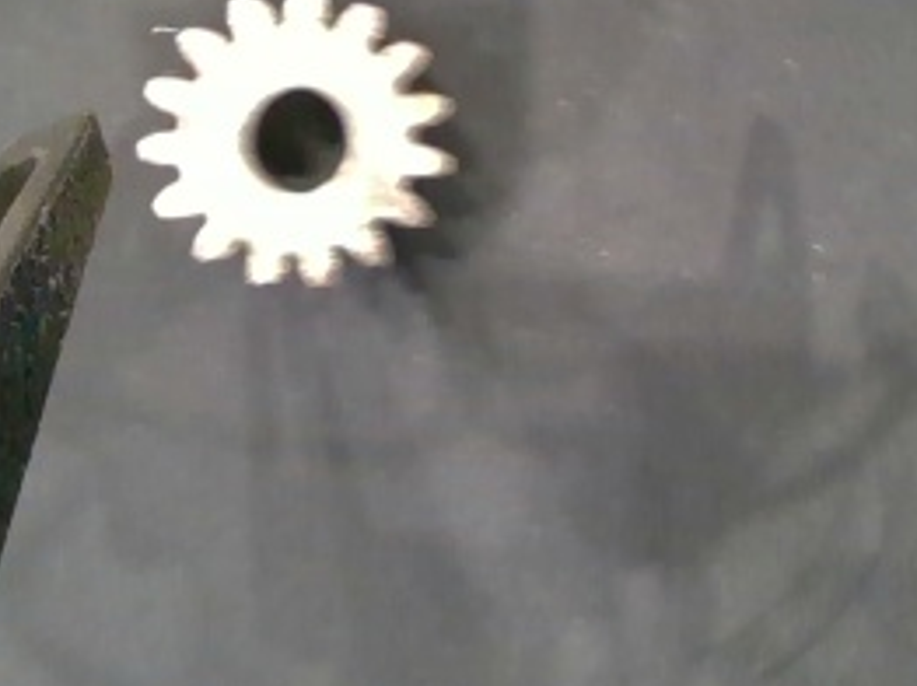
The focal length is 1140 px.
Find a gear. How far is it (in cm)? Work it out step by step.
Pixel: (295, 152)
Edges: (137, 147), (424, 129)
Apparent size = √((424 − 137)² + (147 − 129)²) = 288 px
Physical size ≈ 4.0 cm
Distance = focal length × physical size ÷ apparent size = 1140 × 4.0 ÷ 288 = 15.8 cm
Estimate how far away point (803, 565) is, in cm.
20.8
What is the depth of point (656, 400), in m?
0.199
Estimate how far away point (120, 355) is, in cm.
18.4
